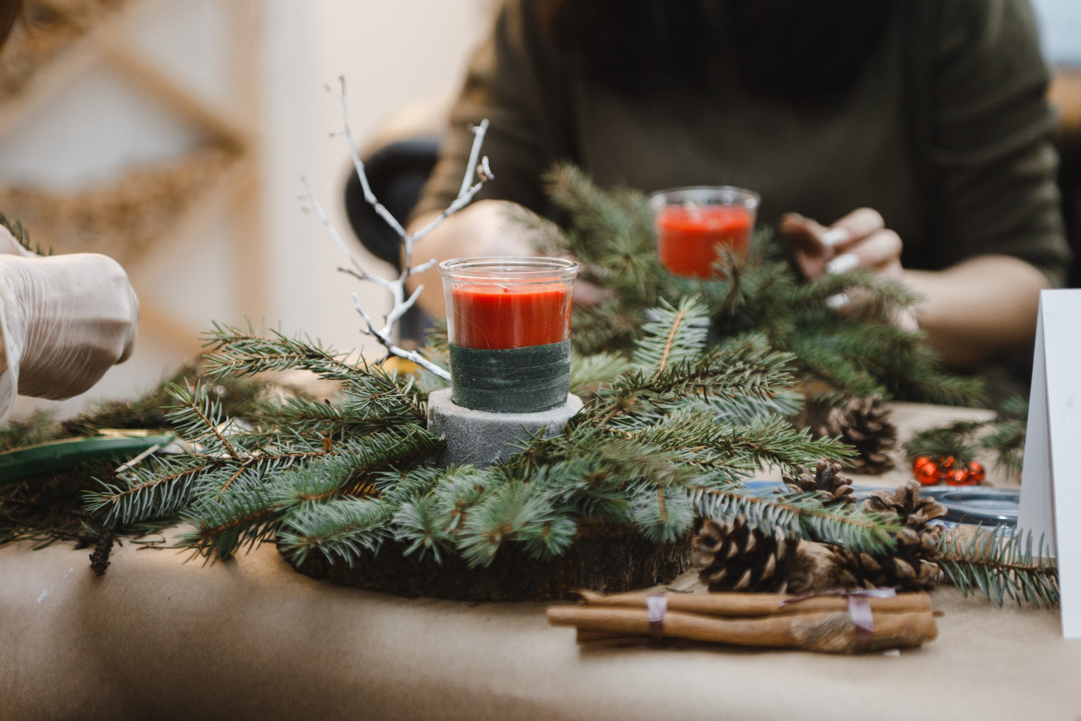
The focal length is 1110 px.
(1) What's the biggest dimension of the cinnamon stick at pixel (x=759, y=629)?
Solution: 180 millimetres
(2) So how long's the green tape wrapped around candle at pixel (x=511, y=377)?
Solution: 63 millimetres
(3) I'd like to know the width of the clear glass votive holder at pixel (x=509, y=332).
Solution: 66 millimetres
